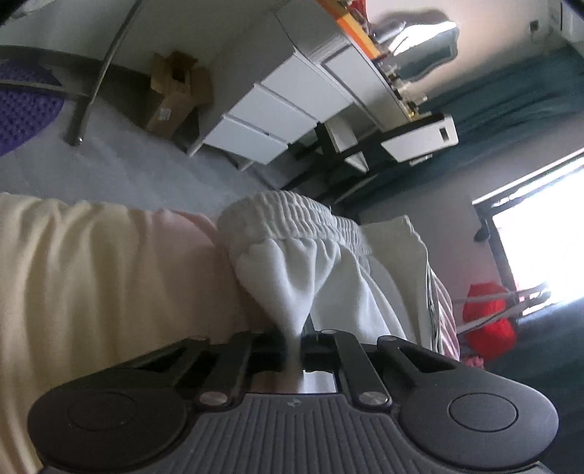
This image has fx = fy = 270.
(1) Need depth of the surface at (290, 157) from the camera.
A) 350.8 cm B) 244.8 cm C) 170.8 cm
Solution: C) 170.8 cm
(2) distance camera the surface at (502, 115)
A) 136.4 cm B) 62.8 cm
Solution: A) 136.4 cm
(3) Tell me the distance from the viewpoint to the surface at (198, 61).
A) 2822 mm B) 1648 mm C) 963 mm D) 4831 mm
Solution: C) 963 mm
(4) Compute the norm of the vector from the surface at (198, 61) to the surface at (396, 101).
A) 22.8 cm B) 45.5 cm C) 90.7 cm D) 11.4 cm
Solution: C) 90.7 cm
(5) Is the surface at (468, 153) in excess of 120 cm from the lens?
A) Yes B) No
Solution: A) Yes
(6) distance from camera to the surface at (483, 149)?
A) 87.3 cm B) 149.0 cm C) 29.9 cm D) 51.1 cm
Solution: B) 149.0 cm
